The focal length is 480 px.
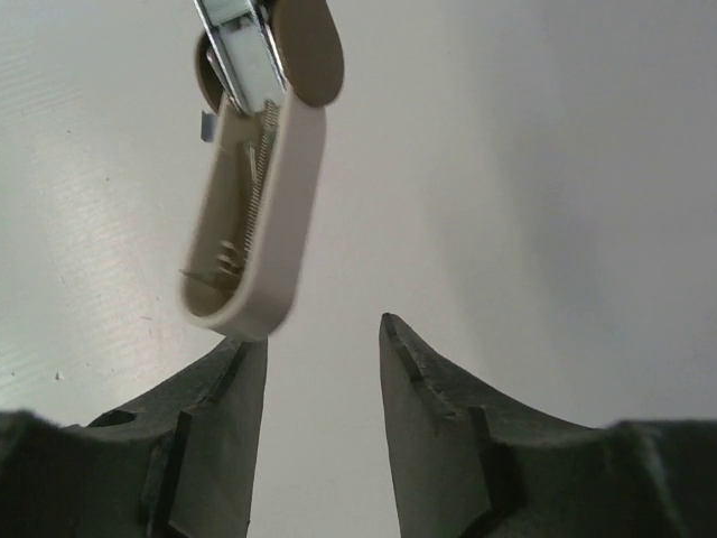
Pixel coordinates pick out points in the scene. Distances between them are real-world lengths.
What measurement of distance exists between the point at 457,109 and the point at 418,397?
0.722 feet

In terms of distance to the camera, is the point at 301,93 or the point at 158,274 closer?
the point at 301,93

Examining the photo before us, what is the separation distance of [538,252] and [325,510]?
0.604 ft

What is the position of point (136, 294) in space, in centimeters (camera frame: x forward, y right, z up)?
(26.9, -12.8, -1.5)

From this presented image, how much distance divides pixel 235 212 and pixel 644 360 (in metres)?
0.247

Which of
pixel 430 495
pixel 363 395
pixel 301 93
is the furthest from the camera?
pixel 363 395

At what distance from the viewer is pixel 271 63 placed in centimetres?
10.4

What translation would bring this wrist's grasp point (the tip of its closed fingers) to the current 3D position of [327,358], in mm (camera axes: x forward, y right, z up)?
(119, -6, -32)

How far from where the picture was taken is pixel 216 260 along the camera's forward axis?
105mm

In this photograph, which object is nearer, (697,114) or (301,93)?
(301,93)

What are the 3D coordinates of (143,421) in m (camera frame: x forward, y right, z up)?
(0.070, -0.032, -0.023)

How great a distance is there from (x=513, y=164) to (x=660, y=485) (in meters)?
0.256

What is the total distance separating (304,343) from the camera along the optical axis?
0.268 meters

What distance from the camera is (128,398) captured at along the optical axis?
0.268 meters

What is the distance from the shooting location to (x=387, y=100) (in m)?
0.271

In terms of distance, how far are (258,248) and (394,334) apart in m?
0.044

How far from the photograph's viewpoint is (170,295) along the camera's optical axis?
269mm

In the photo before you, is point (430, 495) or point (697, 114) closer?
point (430, 495)

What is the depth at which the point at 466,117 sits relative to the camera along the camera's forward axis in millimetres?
271

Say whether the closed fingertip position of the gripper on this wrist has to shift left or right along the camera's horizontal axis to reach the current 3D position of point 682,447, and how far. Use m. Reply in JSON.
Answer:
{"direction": "right", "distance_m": 0.033}

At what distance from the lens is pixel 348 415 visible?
0.875ft

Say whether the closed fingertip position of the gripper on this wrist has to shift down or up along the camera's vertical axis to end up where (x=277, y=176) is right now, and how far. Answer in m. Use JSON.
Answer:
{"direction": "up", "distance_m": 0.037}

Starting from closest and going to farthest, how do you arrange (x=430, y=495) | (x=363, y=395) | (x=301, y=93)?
(x=430, y=495)
(x=301, y=93)
(x=363, y=395)

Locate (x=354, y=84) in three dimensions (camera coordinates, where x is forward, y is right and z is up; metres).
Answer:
(0.272, -0.003, 0.104)

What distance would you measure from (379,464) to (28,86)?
0.986ft

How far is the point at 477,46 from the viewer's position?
272mm

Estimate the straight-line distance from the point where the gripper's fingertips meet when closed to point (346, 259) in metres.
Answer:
0.122
